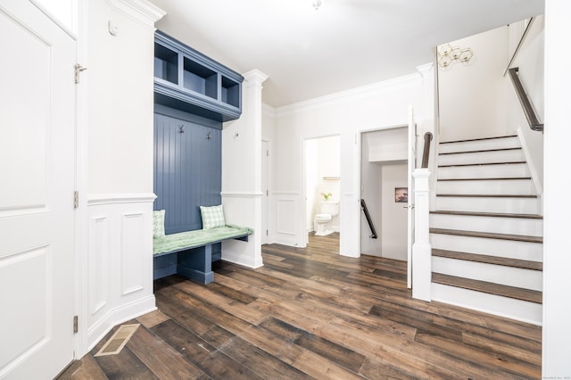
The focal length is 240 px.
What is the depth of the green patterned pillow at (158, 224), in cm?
271.7
